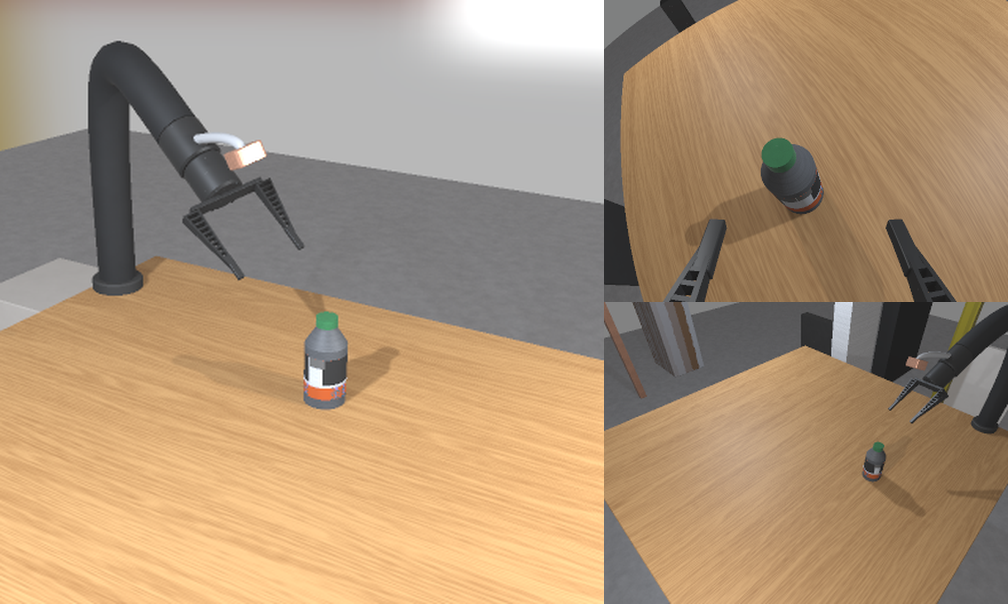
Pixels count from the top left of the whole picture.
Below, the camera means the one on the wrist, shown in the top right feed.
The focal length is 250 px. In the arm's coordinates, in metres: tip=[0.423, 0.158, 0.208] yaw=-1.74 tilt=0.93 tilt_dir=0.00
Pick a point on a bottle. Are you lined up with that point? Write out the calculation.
Bottle: pixel (791, 175)
Where the gripper would land if lowered vertically: (830, 249)
Offset right in the image ≈ -0.028 m
Offset up in the image ≈ 0.061 m
Image right, in the arm's axes = (cos(yaw), sin(yaw)) = (cos(-1.74), sin(-1.74)) = (-0.168, -0.986)
Image up, in the arm's axes = (-sin(yaw), cos(yaw)) = (0.986, -0.168)
Move = offset right × image right + offset up × image up = -0.028 × (-0.168, -0.986) + 0.061 × (0.986, -0.168) = (0.065, 0.017) m
New position = tip + move = (0.423, 0.158) + (0.065, 0.017) = (0.488, 0.175) m
Distance to move = √(0.065² + 0.017²) = 0.067 m
Lined up (within 0.02 m)? 0.067 ≥ 0.02, so no
